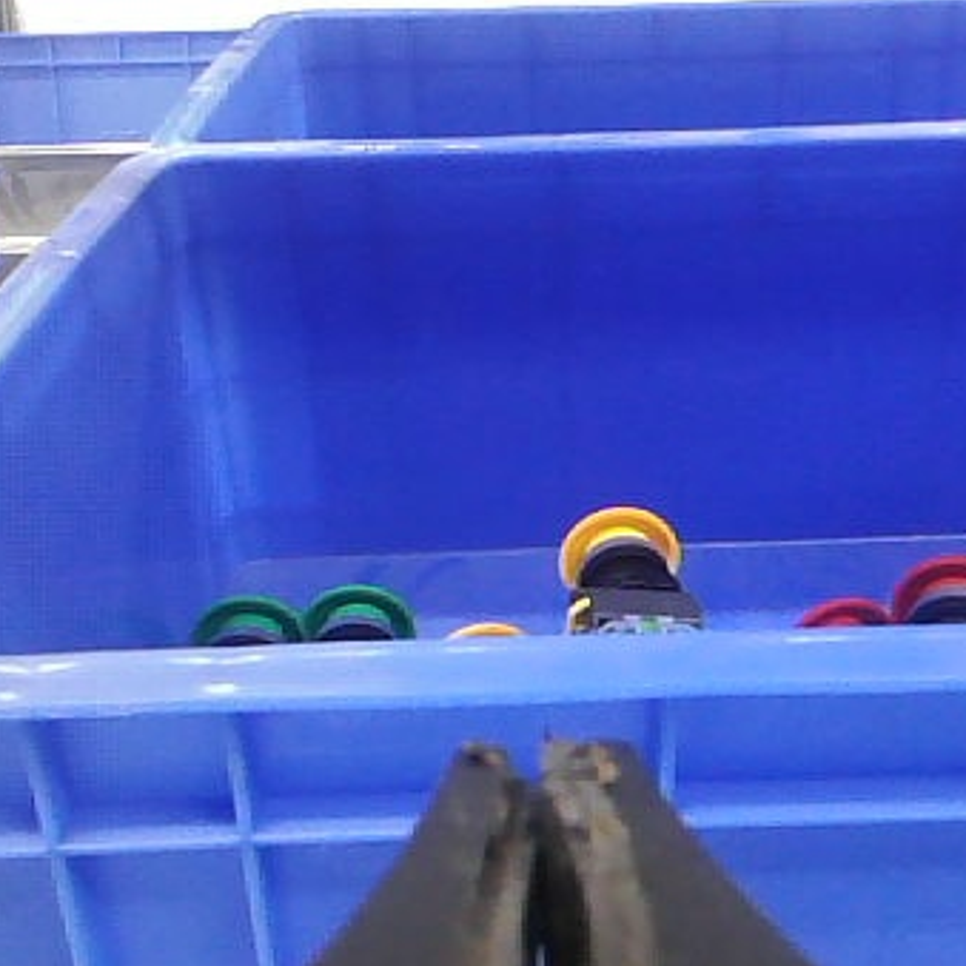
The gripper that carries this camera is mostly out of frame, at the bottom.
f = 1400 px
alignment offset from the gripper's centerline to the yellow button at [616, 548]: 0.031 metres right and 0.086 metres down
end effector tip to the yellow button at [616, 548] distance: 0.317 metres
